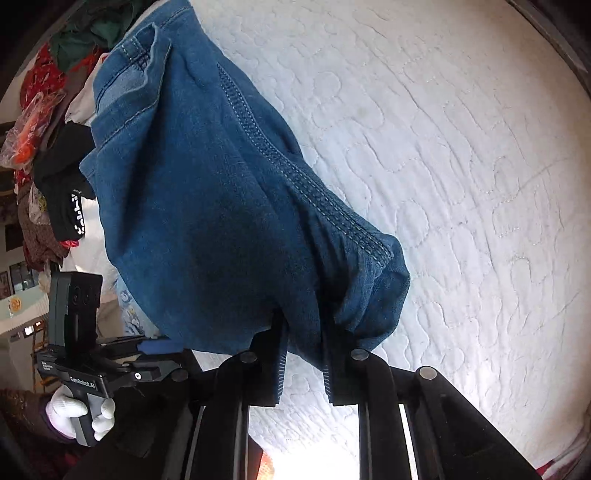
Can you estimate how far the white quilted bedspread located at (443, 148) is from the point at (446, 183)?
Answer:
about 23 millimeters
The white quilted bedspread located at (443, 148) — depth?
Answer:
about 111 millimeters
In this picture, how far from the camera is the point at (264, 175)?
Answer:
about 128 millimeters
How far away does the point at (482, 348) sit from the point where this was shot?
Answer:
about 125 millimeters
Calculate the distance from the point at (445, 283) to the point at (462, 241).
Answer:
about 30 millimeters
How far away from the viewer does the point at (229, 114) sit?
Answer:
about 123 millimeters
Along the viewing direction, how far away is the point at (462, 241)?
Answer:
about 120 millimeters
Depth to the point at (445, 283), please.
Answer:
about 129 millimeters
